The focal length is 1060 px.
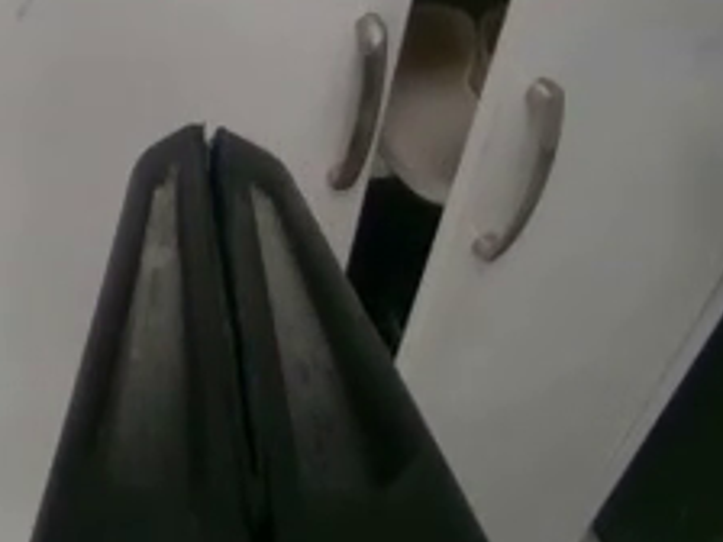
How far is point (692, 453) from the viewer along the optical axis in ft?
3.364

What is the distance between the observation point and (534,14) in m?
0.443

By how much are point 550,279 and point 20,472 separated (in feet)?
1.039

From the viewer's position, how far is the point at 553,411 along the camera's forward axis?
0.745m

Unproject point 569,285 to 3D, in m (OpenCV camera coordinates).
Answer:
(0.111, 0.007, 0.631)

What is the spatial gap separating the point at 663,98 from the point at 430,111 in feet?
0.434

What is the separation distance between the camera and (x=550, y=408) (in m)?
0.738

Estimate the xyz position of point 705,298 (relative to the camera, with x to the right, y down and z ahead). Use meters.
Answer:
(0.207, 0.015, 0.725)

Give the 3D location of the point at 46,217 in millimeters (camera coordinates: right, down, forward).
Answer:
(-140, -24, 457)

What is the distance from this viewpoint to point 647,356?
0.750 meters

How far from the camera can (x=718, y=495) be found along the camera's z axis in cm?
100.8

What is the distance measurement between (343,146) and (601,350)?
285mm

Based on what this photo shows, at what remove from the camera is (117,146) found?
1.457 ft

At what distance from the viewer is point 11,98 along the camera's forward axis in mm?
403

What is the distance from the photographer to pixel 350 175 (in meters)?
0.498
